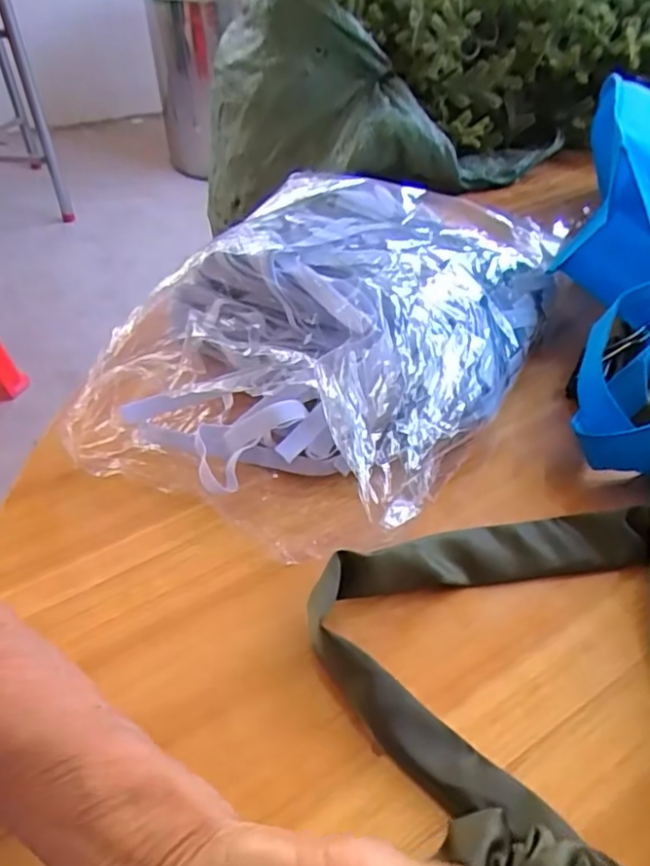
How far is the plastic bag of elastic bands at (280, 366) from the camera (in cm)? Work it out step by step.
Endpoints: (460, 198), (292, 562)
True span ≈ 27.3 cm
Apparent span = √((460 - 292)² + (562 - 198)²) = 401 px
Focal length ≈ 630 px
Distance = focal length × true span / apparent span = 630 × 27.3 / 401 = 42.9 cm
